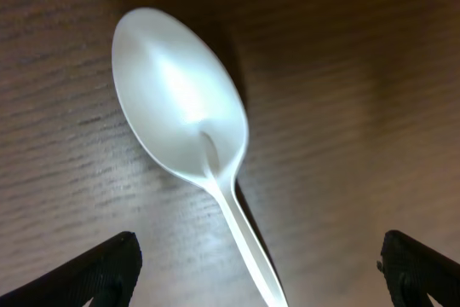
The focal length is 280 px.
Calculate the end-effector-frame translation, excluding approach, that aligns the gripper with the spoon. Use cm. Round it. -> 3 cm left and 5 cm up
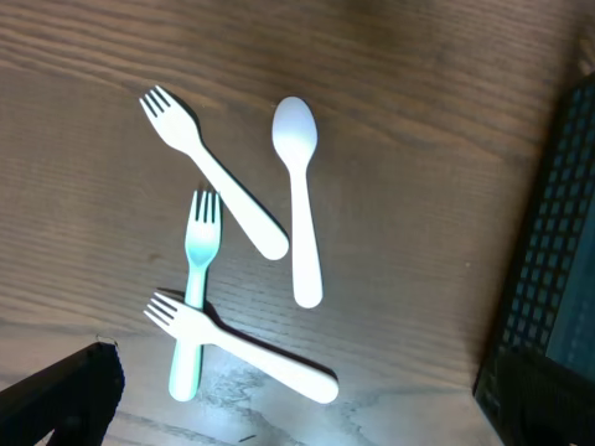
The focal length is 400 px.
Calculate the end-effector-frame translation, excluding approach, that aligns the gripper with the fork @ column 171, row 119. Use cm. Round it. -> 10 cm left and 1 cm up
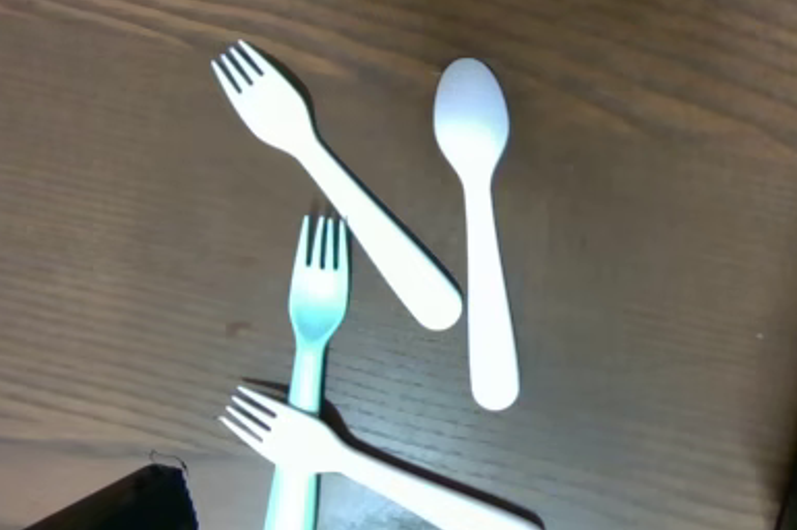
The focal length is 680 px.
Calculate the end-effector-frame translation, excluding approach, that aligns the gripper with the spoon @ column 470, row 98. Use cm. Round it. -> 1 cm left and 1 cm up
